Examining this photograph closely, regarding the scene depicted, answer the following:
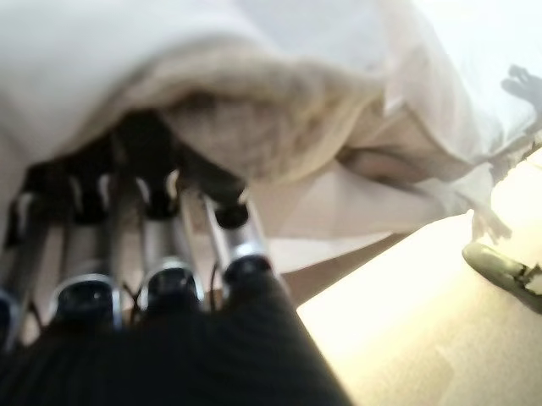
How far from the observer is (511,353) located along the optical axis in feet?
1.710

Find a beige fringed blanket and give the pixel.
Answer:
(271,117)
